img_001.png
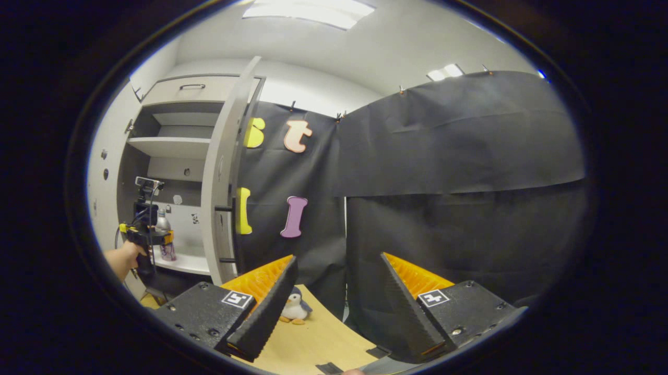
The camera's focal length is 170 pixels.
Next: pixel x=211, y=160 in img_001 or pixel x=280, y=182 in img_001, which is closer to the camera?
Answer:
pixel x=211, y=160 in img_001
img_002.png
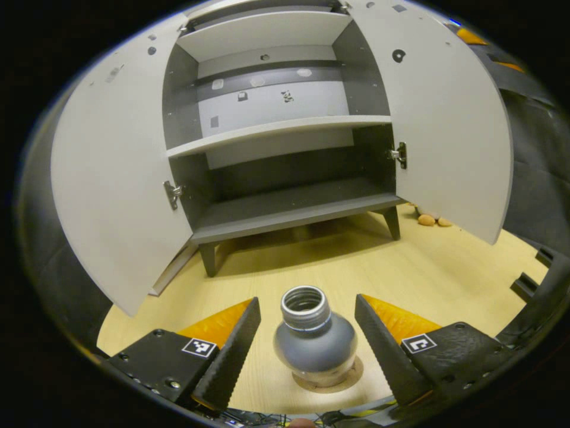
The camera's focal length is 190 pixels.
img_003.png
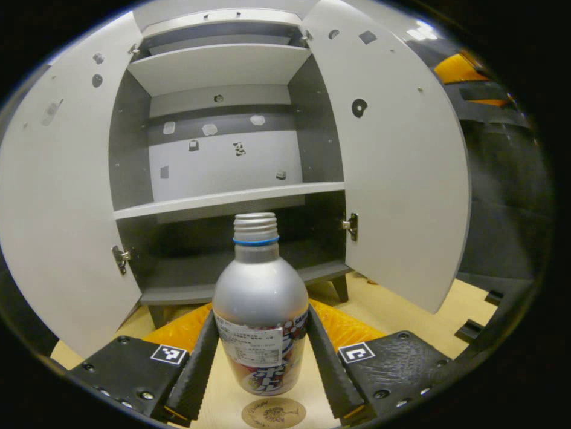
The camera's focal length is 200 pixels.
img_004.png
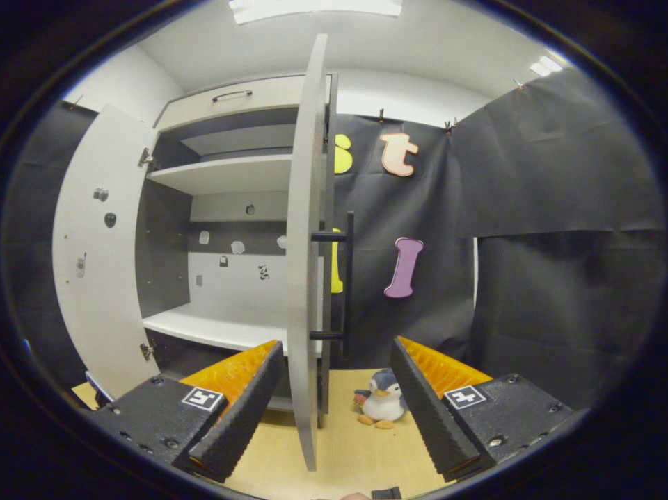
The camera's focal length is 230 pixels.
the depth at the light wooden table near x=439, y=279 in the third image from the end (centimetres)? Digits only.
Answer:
23.8
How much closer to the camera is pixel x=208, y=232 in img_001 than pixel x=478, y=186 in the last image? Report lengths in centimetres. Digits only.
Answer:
63.0
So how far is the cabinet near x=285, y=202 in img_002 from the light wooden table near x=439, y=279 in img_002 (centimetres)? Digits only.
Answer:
36.9
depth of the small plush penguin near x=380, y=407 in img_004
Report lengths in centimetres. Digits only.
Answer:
43.8
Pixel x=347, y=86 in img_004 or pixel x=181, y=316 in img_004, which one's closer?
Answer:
pixel x=181, y=316 in img_004
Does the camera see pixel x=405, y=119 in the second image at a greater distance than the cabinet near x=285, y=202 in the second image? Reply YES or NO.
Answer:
NO.
